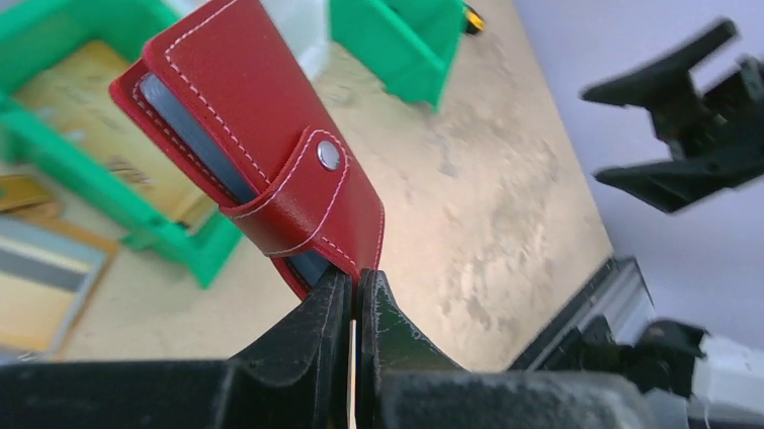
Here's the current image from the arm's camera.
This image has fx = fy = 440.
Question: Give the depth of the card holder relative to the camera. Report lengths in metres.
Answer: Approximately 0.126 meters.

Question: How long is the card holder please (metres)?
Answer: Around 0.076 meters long.

